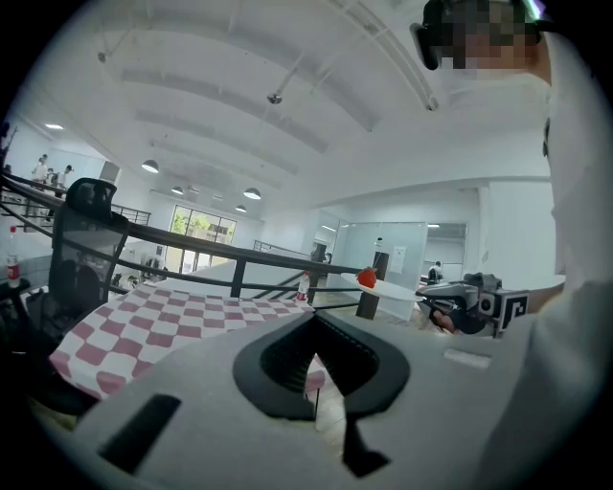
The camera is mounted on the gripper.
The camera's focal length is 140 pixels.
Report the depth value at the strawberry seen at (366, 278). [metres] Answer: 0.23
Report the depth value at the surface at (354, 146). [metres] Answer: 2.69
Report the depth value at the surface at (391, 261). [metres] Answer: 3.75
